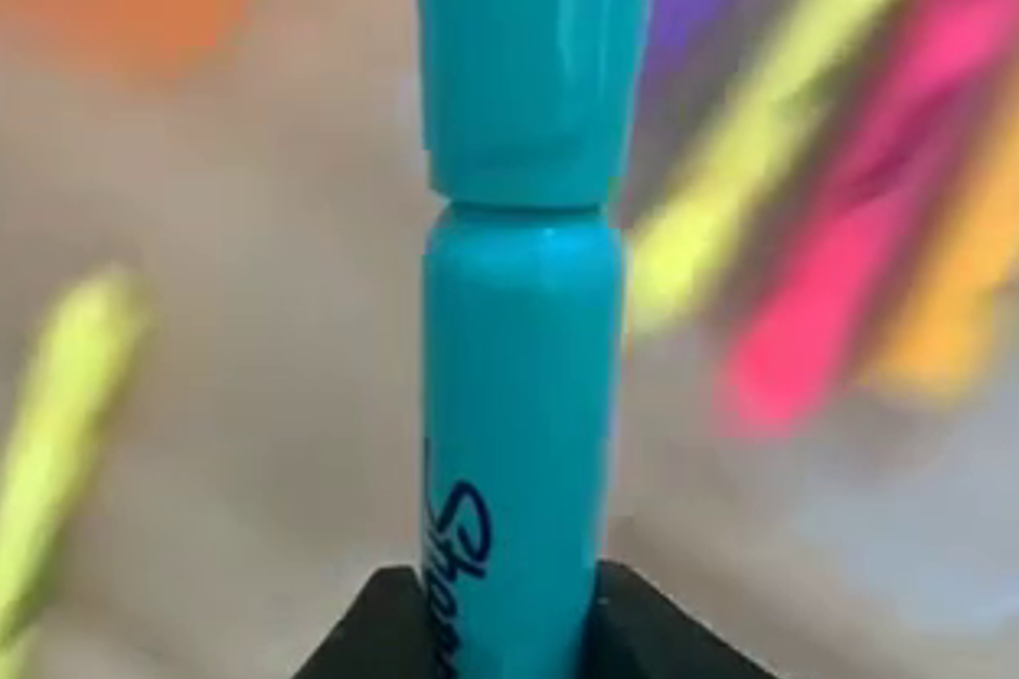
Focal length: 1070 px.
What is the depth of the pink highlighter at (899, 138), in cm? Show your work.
Real size ≈ 2.1 cm
Edge pixels: (860, 117), (951, 167)
Size in pixels = sqrt((951 - 860)^2 + (167 - 117)^2) = 104 px
Distance = focal length * real size / size in pixels = 1070 * 2.1 / 104 = 21.6 cm
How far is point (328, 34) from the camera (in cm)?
22.6
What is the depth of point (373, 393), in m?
0.23
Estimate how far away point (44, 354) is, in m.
0.22
